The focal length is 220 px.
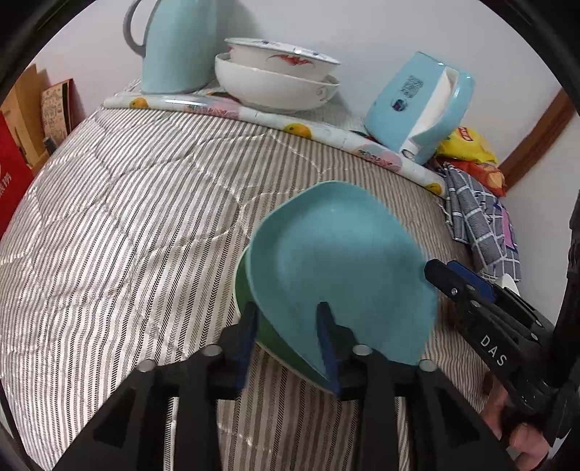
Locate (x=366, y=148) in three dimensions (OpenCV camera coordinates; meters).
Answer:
(0.115, -0.147, 0.280)

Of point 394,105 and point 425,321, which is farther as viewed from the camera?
point 394,105

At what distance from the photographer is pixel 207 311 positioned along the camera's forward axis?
15.7cm

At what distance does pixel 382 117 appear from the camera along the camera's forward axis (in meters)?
0.30

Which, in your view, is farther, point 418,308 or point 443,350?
point 443,350

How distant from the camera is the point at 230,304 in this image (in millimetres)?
164

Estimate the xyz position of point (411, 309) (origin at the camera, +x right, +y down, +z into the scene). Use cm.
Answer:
(9.7, 4.5, 14.9)

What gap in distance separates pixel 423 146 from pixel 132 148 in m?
0.42

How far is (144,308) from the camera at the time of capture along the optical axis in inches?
5.60

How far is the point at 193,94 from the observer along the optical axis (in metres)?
0.28

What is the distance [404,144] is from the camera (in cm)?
29.7

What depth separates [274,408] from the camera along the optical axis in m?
0.14

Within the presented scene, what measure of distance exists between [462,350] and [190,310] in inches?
12.60

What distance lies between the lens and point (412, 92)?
9.44 inches

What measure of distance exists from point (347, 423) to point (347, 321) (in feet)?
0.32

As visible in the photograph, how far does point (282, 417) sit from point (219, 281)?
117 mm

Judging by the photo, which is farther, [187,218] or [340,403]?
[187,218]
